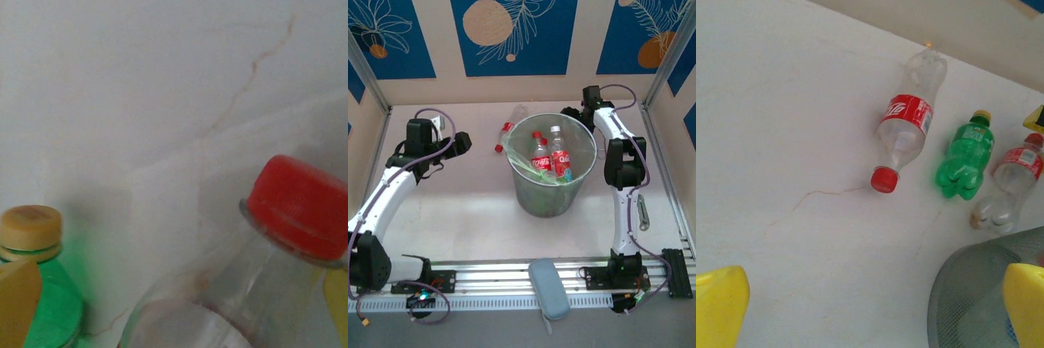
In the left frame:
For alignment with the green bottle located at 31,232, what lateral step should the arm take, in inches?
left 2.9 in

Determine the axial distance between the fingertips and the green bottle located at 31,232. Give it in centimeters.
4.0 cm

